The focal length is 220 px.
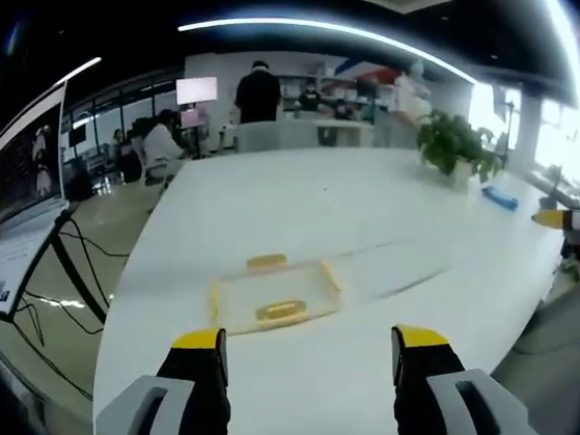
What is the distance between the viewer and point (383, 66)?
14.776 feet

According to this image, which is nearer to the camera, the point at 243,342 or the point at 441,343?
the point at 441,343

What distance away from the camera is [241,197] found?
596 mm

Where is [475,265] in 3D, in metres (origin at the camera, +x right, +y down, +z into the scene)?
(0.362, 0.091, 0.309)

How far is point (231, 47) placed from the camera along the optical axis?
375.0 cm

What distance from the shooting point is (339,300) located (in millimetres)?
282

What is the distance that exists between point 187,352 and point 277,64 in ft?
18.107

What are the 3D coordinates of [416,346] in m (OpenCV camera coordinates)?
(0.053, 0.055, 0.071)

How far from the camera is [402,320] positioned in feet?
0.788

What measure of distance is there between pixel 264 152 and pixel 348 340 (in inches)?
41.67

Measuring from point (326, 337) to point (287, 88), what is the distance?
527.8 cm

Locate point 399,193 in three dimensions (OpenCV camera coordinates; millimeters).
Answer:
(332, -75, 606)

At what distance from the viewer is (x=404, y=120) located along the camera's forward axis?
1.404 metres

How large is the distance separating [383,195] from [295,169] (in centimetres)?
35.5

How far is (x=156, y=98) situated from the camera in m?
4.053

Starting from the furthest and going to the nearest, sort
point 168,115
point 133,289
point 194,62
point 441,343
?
point 194,62, point 168,115, point 133,289, point 441,343

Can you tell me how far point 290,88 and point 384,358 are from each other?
5.329m

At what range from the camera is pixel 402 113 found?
1384mm

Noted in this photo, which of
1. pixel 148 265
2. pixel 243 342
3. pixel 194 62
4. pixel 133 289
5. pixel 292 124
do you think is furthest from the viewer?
pixel 194 62

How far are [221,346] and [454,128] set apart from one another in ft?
3.059

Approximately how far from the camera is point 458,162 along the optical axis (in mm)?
626

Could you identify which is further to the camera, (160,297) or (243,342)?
(160,297)

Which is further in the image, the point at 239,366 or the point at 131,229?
the point at 131,229
